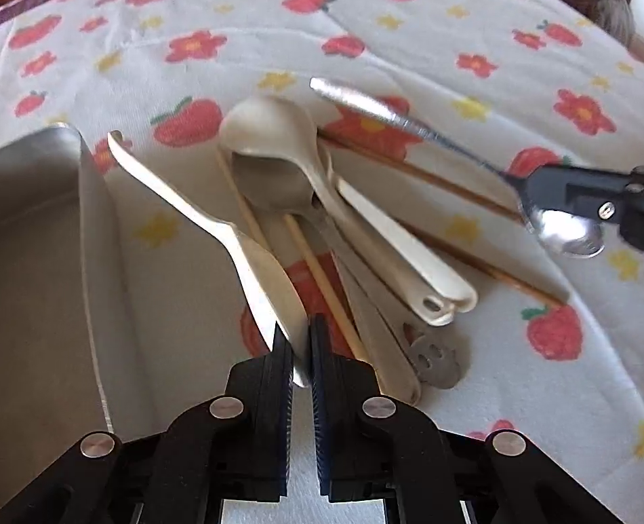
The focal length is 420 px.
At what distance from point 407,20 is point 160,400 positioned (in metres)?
0.364

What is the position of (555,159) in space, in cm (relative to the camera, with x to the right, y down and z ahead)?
(15.9, -6.5, 24.4)

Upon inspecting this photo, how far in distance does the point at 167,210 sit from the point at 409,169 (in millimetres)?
143

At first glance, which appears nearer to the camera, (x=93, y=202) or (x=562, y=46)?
(x=93, y=202)

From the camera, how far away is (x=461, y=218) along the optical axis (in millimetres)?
221

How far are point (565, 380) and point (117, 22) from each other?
0.499 meters

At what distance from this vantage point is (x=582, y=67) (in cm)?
30.9

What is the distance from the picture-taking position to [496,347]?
0.602 feet

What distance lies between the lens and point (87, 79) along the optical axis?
0.989 feet

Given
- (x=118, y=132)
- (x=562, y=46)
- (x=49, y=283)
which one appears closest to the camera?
(x=49, y=283)

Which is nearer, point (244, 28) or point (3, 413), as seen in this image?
point (3, 413)

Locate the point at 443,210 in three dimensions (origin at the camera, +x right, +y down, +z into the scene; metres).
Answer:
(0.068, -0.027, 0.223)

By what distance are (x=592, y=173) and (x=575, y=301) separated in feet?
0.279

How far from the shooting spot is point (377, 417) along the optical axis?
0.262 feet

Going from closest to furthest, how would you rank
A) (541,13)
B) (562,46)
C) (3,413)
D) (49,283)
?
(3,413), (49,283), (562,46), (541,13)

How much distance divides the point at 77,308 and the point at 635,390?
298 millimetres

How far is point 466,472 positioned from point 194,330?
0.148 m

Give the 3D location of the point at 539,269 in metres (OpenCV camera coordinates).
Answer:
(0.117, 0.006, 0.203)

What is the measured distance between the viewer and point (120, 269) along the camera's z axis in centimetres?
19.9

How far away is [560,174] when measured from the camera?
0.146 m

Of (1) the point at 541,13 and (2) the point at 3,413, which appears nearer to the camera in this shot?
(2) the point at 3,413

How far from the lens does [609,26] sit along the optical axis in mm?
1183

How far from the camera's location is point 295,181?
0.705ft
